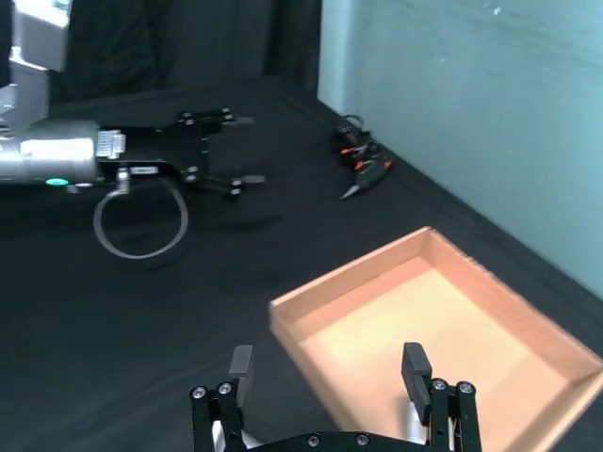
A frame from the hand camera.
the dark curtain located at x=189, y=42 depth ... 0.78 m
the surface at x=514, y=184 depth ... 0.73 m
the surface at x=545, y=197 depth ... 0.69 m
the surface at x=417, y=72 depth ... 0.86 m
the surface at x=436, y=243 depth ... 0.40 m
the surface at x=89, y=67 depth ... 0.71 m
